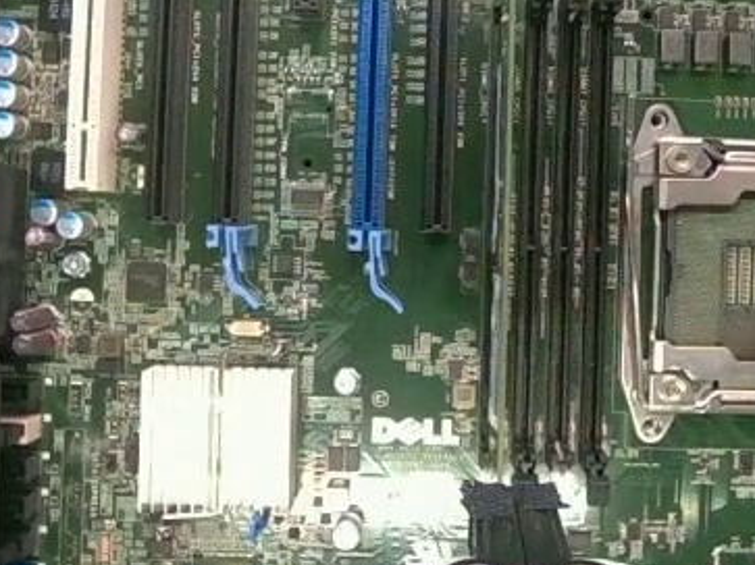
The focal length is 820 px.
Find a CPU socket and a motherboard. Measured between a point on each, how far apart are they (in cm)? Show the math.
CPU socket: pixel (749, 285), depth ≈ 25.0 cm
Motherboard: pixel (462, 146), depth ≈ 25.0 cm
Gap in the image plane ≈ 9.7 cm
Depth gap = 25.0 - 25.0 = 0.0 cm
Distance = √(gap in the image plane² + depth gap²) = √(9.7² + 0.0²) = 9.7 cm
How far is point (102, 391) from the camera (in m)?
0.246
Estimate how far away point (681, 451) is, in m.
0.250
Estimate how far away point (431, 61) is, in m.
0.249
